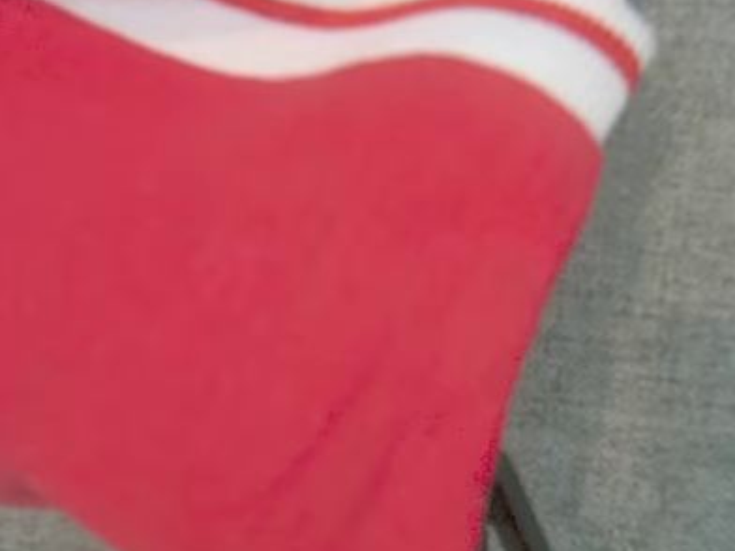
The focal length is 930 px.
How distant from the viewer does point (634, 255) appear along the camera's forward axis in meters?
0.110

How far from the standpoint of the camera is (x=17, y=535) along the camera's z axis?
0.126m

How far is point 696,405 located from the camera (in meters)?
0.107

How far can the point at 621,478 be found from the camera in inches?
4.26

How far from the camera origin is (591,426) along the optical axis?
0.110m
